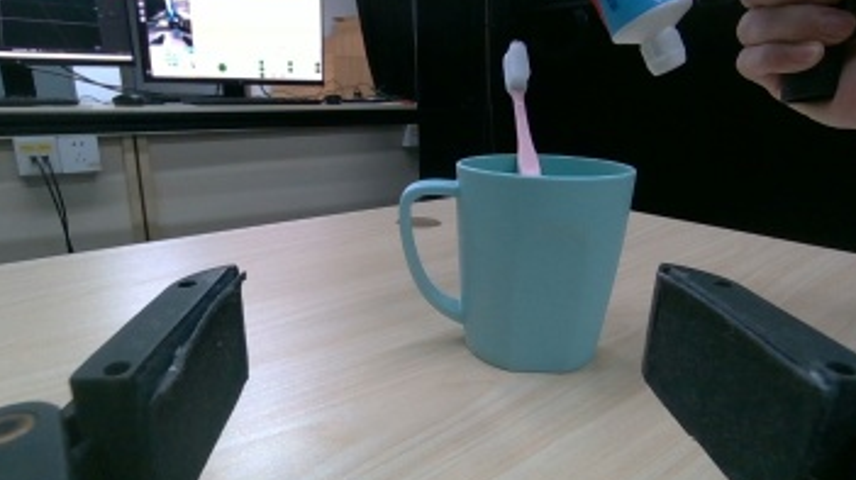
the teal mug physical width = 0.107m
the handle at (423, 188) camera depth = 0.272m
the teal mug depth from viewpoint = 0.236m
